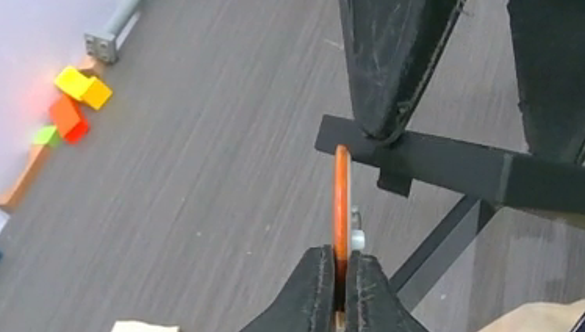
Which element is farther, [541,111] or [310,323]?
[541,111]

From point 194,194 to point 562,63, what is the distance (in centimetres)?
38.1

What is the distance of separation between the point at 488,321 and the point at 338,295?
0.081 metres

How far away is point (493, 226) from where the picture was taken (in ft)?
0.666

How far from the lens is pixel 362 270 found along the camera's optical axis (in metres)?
0.125

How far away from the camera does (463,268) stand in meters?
0.200

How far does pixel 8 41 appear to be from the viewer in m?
0.714

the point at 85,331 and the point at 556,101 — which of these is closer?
the point at 556,101

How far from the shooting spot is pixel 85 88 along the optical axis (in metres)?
0.721

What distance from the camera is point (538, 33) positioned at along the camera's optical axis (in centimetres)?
21.0

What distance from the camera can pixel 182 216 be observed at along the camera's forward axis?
532 mm

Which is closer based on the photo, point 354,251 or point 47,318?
point 354,251

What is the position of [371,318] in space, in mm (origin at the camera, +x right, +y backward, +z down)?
(12, -100, 23)

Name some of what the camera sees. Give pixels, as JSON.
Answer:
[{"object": "brooch", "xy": [341, 205]}]

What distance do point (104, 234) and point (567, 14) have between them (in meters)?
0.455

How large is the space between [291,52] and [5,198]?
329mm

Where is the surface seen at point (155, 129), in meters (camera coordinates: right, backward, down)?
(-0.124, -0.635, -0.033)

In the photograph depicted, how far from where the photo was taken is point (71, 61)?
30.27 inches
